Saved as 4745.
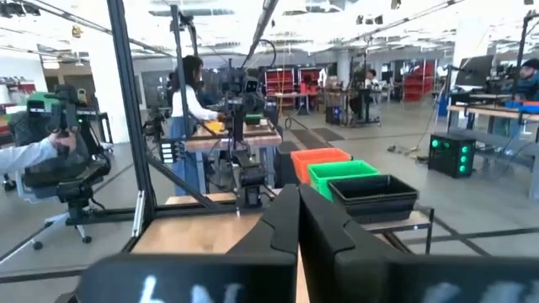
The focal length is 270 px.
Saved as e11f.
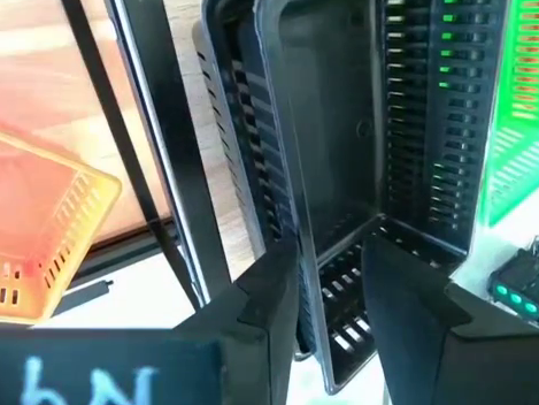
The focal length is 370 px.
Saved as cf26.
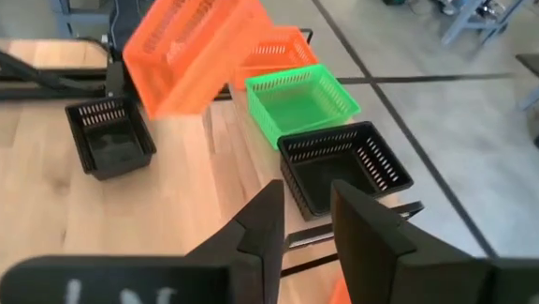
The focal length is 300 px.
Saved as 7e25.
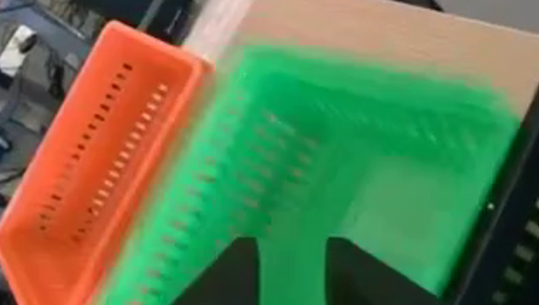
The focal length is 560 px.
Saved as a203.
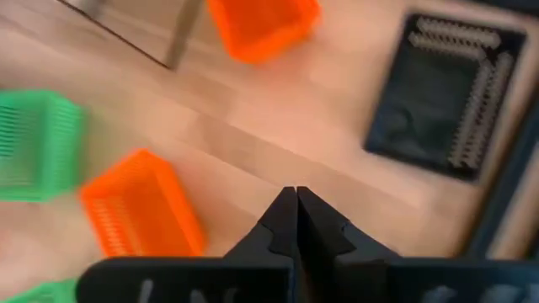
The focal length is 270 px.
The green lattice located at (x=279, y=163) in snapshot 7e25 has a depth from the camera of 0.27 m.
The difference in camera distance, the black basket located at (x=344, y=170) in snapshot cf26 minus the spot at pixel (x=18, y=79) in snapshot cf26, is -0.14 m.
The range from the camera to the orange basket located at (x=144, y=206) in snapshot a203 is 0.38 m.
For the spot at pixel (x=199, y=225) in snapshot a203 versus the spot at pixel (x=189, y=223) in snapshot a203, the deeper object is the spot at pixel (x=199, y=225) in snapshot a203.
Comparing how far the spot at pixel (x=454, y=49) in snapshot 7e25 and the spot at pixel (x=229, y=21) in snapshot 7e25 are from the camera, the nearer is the spot at pixel (x=454, y=49) in snapshot 7e25.
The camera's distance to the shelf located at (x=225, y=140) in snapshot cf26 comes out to 0.64 m.
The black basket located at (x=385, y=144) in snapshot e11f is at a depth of 0.20 m.
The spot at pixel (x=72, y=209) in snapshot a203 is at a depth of 0.42 m.
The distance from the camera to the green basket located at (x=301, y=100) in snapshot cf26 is 0.54 m.
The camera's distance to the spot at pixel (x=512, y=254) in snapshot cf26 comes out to 1.59 m.
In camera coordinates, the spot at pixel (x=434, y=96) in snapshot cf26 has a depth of 2.30 m.
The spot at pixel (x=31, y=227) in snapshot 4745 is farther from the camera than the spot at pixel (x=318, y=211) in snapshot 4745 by 2.42 m.
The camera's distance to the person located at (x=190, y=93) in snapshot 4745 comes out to 2.45 m.
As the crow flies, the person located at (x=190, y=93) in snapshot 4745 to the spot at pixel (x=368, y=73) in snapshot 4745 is 4.00 m.
